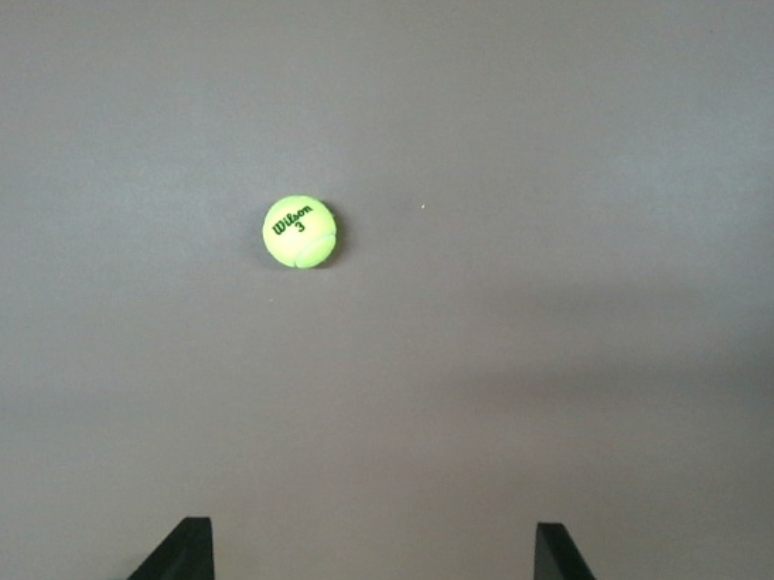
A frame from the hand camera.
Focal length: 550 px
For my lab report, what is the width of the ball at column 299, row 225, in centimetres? 6.6cm
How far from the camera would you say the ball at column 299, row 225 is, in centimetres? 49.5cm
